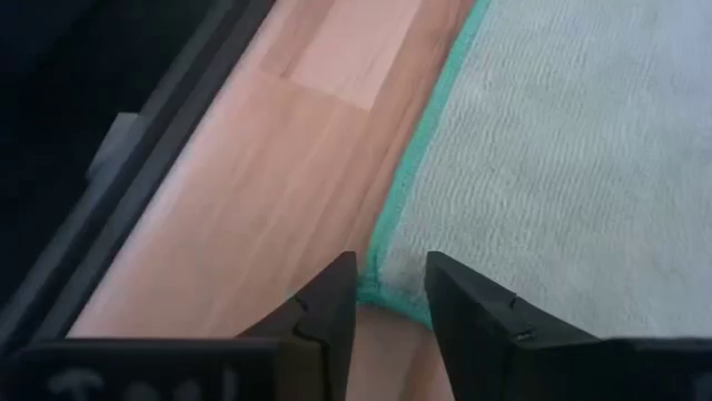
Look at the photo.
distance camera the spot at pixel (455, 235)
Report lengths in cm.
That's 12.2 cm.
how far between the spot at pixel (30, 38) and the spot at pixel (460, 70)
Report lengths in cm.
17.5 cm
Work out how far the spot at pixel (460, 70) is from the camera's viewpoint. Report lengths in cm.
Its depth is about 14.2 cm.
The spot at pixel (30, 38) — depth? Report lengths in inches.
5.7 in, roughly.
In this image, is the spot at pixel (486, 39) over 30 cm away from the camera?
No.
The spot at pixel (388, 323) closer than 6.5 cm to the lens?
No.
